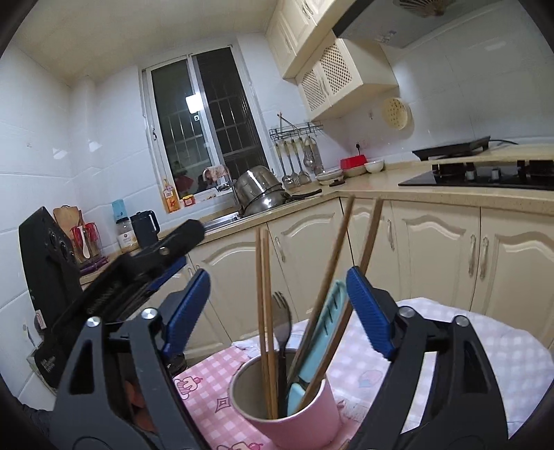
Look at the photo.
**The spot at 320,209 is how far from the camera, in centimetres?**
roughly 114.6 centimetres

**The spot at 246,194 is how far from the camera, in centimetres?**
roughly 132.0 centimetres

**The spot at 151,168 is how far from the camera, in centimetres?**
roughly 138.3 centimetres

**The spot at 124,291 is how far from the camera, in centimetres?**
roughly 8.4 centimetres

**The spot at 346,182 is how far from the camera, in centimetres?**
roughly 139.4 centimetres

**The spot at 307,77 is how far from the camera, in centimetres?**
roughly 142.0 centimetres

